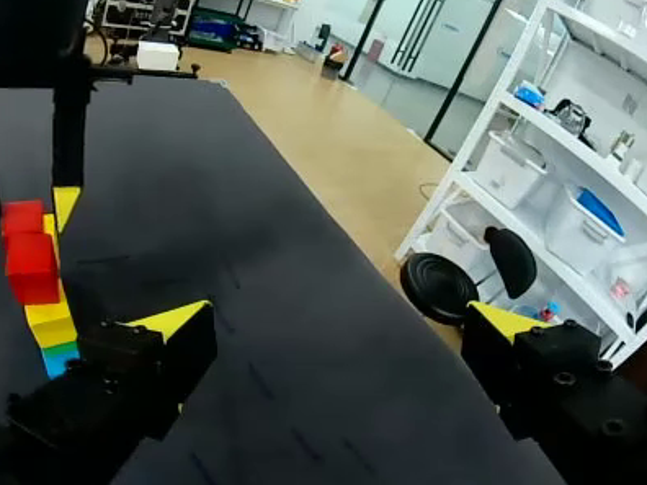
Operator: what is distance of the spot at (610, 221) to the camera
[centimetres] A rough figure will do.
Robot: 103
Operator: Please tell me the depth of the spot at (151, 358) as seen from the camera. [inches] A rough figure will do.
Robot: 3
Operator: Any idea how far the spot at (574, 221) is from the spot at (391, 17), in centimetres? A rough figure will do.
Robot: 360
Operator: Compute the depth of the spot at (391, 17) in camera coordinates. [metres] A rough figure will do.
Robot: 3.46
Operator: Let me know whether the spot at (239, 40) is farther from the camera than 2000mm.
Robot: yes
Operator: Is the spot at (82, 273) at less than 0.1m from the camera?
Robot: no
